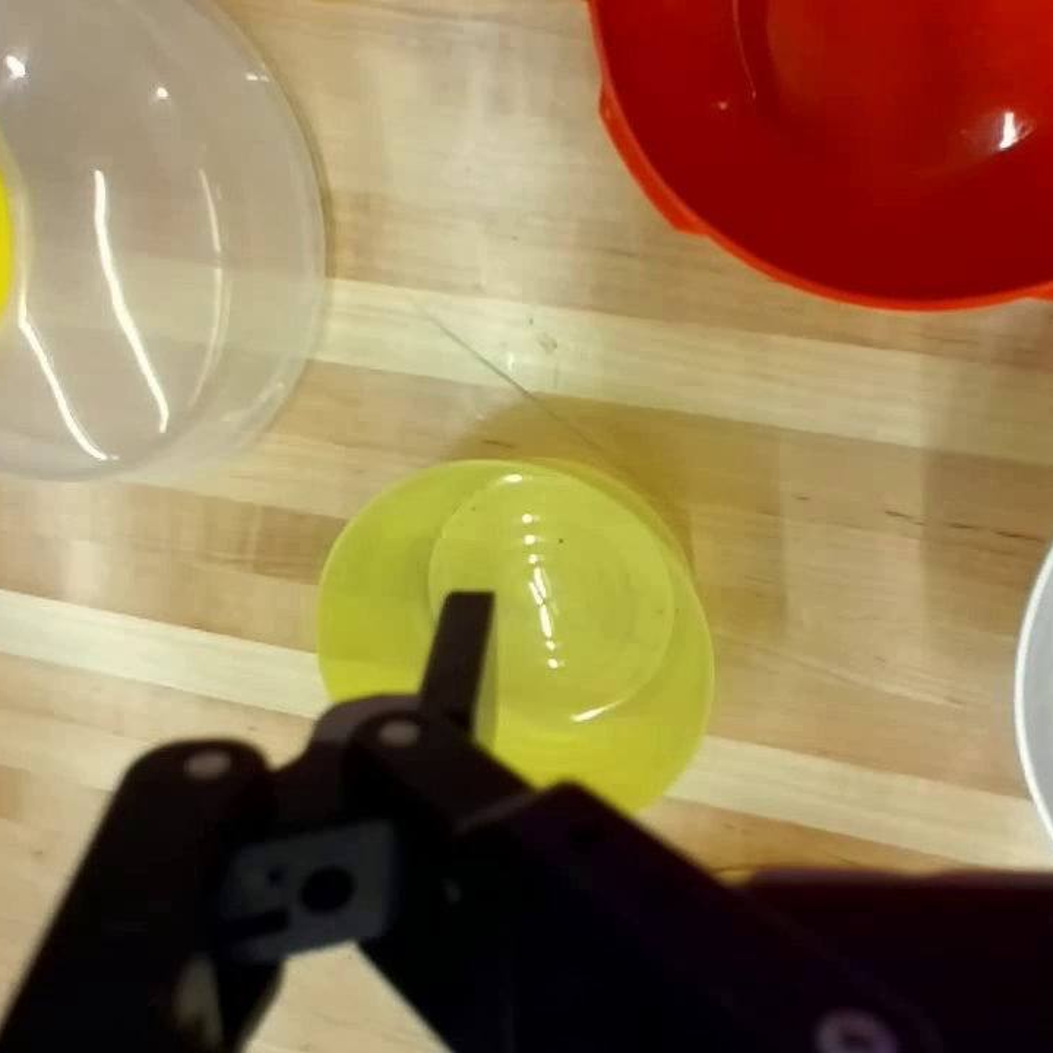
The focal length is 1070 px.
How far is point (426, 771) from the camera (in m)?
0.108
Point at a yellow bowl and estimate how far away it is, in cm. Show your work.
Pixel: (565, 572)
Edge pixels: (338, 535), (713, 686)
Size in pixels = √((713 − 338)² + (686 − 535)²) = 404 px
Actual size ≈ 12.1 cm
Distance = focal length × actual size ÷ size in pixels = 1070 × 12.1 ÷ 404 = 32.0 cm
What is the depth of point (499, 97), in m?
0.303
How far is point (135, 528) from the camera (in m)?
0.381
